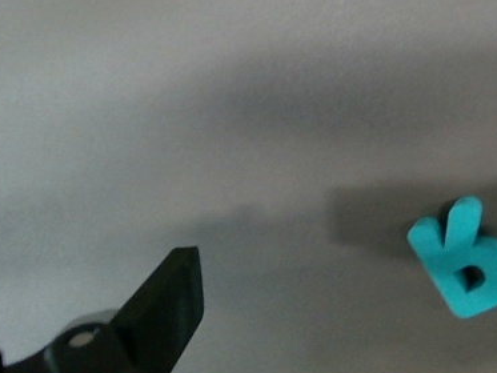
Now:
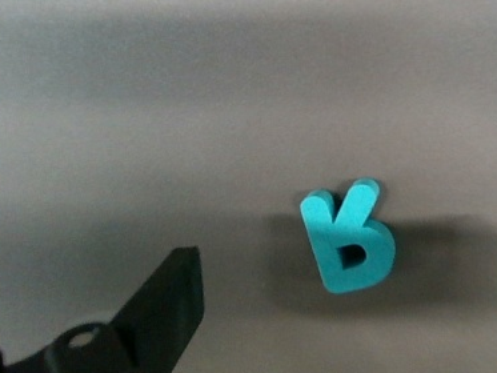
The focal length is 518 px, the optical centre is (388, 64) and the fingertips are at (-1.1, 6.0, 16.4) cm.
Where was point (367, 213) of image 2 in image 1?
[475, 231]
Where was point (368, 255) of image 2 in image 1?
[486, 274]
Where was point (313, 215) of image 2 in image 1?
[421, 242]
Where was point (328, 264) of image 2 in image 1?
[450, 289]
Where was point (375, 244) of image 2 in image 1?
[491, 262]
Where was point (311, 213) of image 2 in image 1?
[418, 241]
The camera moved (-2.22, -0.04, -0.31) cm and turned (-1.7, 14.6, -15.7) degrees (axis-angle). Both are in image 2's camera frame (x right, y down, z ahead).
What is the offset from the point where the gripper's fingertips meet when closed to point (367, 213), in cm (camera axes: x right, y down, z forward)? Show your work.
Same point in image 1: (475, 231)
Lens distortion: small
Without the rotation = (475, 231) rotated by (1.7, -14.6, 15.7) degrees = (298, 214)
Parallax in x = 298 - 367 = -69 px
Pixels from centre = 298 - 388 = -90 px
Depth = (focal length * move right - pixels from centre * move ahead) / parallax = (518 * (-2.22) - (-90) * (-0.31)) / (-69) = (-1149.96 - 27.9) / (-69) = -1177.86 / (-69) = 17.1 cm
Right of the camera = (x - centre x) * depth / focal length = (367 - 388) * 17.1 / 518 = -0.7 cm
Down from the camera = (y - centre y) * depth / focal length = (213 - 64) * 17.1 / 518 = 4.9 cm
Offset = (right, down, depth) - fingertips = (-0.7, 4.9, 17.1) - (-1.1, 6.0, 16.4) = (0.4, -1.1, 0.7) cm
If I closed now, would that point be between the fingertips? maybe
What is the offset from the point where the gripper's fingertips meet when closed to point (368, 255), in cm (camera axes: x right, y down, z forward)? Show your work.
Same point in image 1: (486, 274)
Lens distortion: small
Without the rotation = (486, 274) rotated by (1.7, -14.6, 15.7) degrees = (297, 257)
Parallax in x = 297 - 368 = -71 px
Pixels from centre = 297 - 388 = -91 px
Depth = (focal length * move right - pixels from centre * move ahead) / parallax = (518 * (-2.22) - (-91) * (-0.31)) / (-71) = (-1149.96 - 28.21) / (-71) = -1178.17 / (-71) = 16.6 cm
Right of the camera = (x - centre x) * depth / focal length = (368 - 388) * 16.6 / 518 = -0.6 cm
Down from the camera = (y - centre y) * depth / focal length = (255 - 64) * 16.6 / 518 = 6.1 cm
Offset = (right, down, depth) - fingertips = (-0.6, 6.1, 16.6) - (-1.1, 6.0, 16.4) = (0.5, 0.1, 0.2) cm
If I closed now, would that point be between the fingertips? yes
